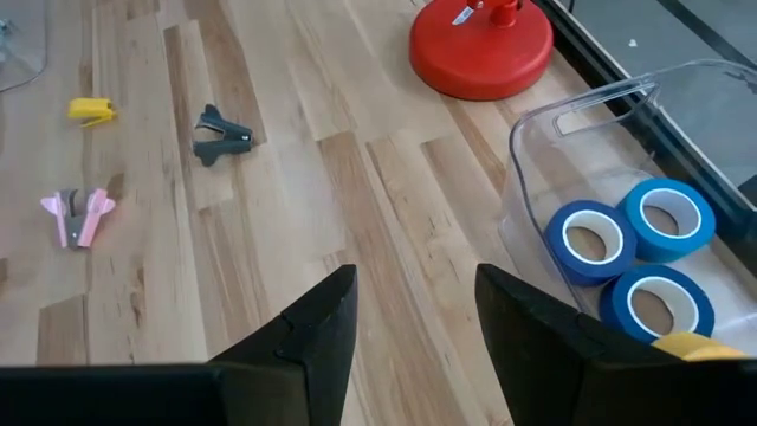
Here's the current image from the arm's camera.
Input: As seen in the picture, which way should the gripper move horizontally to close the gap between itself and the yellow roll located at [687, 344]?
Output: right
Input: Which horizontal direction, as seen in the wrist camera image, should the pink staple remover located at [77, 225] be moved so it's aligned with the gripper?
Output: right
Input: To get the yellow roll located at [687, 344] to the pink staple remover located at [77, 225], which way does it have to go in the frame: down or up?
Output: up
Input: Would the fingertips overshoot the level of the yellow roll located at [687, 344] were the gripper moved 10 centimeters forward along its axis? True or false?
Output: True.
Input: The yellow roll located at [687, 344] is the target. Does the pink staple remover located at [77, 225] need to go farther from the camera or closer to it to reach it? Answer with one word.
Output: closer
